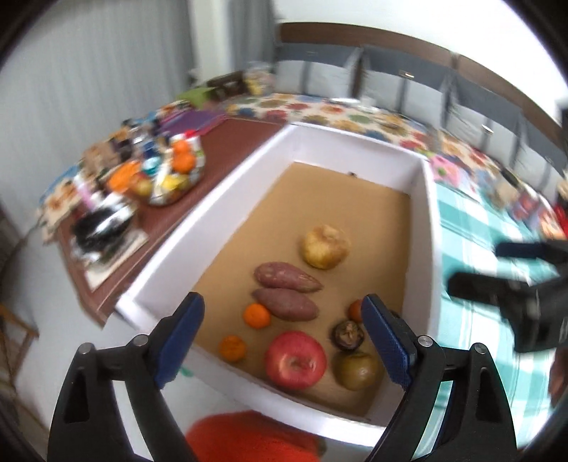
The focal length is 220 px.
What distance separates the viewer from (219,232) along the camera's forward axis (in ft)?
1.05

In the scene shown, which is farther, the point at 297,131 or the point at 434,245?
the point at 297,131

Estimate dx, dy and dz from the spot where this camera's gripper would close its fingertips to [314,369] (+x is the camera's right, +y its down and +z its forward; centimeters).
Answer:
(3.3, 9.6, 5.4)

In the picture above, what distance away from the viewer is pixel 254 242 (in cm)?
35.5

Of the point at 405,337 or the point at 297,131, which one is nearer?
the point at 405,337

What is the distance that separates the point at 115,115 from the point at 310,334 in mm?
2829

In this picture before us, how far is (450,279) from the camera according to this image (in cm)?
9.4

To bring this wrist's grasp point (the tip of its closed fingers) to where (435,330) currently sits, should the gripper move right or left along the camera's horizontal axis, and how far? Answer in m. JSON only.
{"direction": "right", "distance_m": 0.151}

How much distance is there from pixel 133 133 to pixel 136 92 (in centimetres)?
214.3

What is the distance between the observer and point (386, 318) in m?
0.09

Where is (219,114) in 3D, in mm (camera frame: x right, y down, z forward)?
(-304, -591, 927)

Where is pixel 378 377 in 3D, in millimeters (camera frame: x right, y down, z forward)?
(122, 178, 213)

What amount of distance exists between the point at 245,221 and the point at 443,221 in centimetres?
42.1

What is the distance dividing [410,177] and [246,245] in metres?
0.37

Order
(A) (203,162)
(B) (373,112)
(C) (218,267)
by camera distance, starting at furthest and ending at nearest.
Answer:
(B) (373,112), (A) (203,162), (C) (218,267)

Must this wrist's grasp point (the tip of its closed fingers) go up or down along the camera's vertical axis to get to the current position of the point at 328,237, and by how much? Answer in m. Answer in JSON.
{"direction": "up", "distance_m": 0.031}

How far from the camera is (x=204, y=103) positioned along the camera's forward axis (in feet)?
3.91

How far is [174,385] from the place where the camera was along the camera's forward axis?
785mm

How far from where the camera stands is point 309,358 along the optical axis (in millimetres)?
189

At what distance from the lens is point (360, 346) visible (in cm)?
24.3

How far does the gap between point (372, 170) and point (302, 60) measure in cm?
118.9

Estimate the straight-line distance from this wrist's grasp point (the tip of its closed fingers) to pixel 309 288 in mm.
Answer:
157

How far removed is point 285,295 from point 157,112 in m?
1.21

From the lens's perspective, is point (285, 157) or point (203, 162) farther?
point (203, 162)

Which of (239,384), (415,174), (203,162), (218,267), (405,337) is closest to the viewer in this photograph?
(405,337)

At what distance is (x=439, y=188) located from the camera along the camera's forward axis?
0.46 meters

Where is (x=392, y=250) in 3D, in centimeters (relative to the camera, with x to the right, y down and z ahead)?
(18.8, 2.6, 33.9)
